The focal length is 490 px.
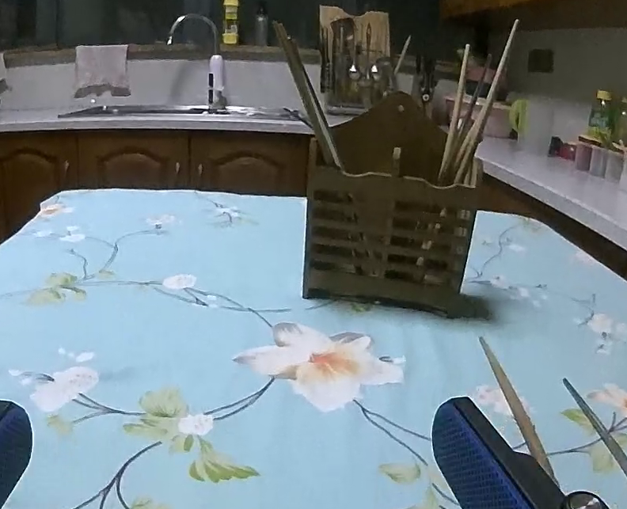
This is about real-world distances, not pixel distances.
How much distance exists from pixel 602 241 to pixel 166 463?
0.69 meters

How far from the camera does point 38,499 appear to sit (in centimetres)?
18.3

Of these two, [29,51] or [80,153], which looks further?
[29,51]

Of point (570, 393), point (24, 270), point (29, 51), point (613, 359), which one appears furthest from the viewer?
point (29, 51)

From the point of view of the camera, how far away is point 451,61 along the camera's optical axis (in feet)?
6.65

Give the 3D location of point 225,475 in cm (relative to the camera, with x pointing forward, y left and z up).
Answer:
(22.6, 4.1, -11.2)

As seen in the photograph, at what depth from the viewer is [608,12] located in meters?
1.06

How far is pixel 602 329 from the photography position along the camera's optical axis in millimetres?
422

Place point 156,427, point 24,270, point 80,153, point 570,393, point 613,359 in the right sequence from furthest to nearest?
point 80,153
point 24,270
point 613,359
point 570,393
point 156,427

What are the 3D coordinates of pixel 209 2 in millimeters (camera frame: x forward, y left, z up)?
(1855, 405, 1076)

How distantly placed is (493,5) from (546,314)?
1408 millimetres

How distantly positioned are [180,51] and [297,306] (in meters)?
1.68

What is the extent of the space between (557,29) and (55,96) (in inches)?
79.14

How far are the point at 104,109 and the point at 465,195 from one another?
1657 millimetres

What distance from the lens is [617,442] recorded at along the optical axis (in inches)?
10.56

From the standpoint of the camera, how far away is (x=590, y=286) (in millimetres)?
532

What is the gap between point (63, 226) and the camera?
54.6 cm

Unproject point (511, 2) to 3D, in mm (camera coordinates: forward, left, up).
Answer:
(1330, -667, 791)

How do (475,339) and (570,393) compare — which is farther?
(475,339)

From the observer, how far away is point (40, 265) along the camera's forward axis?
1.415 ft

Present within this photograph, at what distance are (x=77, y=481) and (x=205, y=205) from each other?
0.51 meters

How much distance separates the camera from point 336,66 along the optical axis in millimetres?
1699

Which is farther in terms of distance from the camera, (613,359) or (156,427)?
(613,359)
